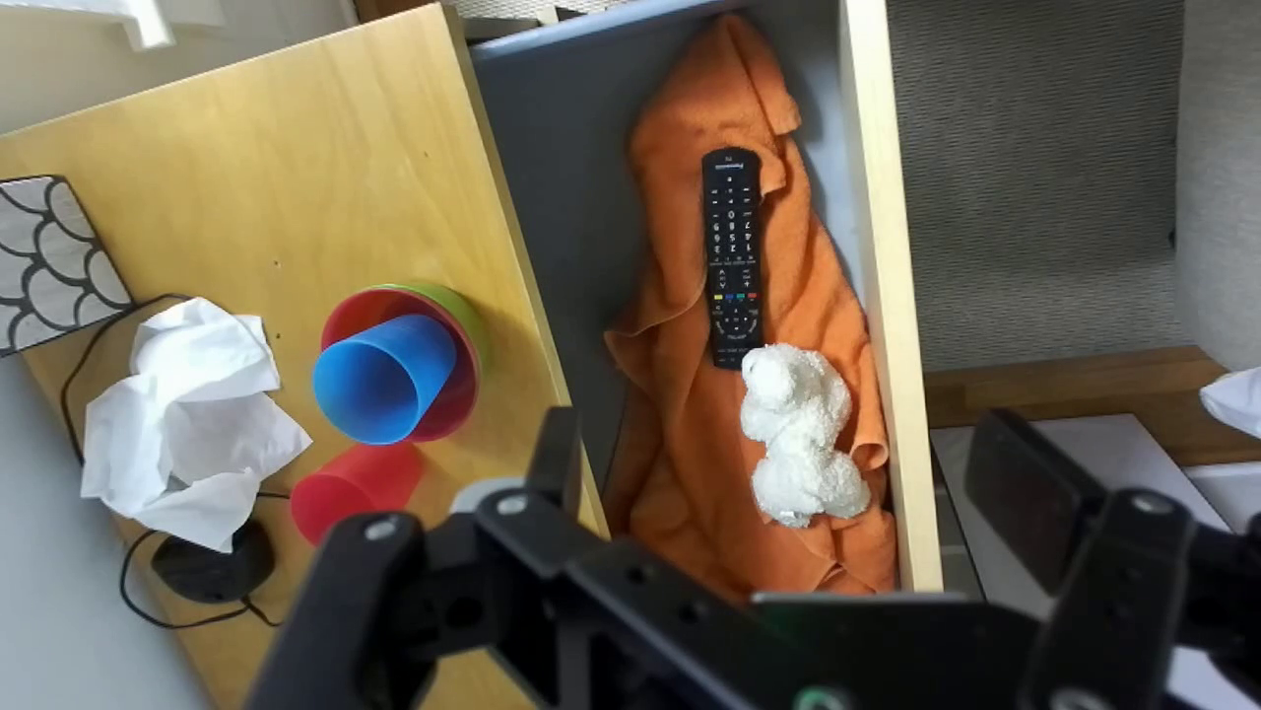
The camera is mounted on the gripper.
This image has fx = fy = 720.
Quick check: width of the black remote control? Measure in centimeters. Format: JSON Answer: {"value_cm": 5.0}
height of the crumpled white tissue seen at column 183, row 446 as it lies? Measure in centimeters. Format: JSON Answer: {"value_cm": 7.8}
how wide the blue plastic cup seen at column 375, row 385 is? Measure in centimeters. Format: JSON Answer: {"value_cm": 9.4}
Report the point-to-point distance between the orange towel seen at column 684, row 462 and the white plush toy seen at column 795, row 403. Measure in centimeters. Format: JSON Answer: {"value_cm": 17.1}
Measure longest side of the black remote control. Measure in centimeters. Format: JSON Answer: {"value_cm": 20.9}
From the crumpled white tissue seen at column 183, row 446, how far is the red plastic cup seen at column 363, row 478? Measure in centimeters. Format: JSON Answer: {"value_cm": 17.4}
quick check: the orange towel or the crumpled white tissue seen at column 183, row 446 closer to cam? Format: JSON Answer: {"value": "crumpled white tissue"}
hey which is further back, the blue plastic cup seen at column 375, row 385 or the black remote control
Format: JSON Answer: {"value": "black remote control"}
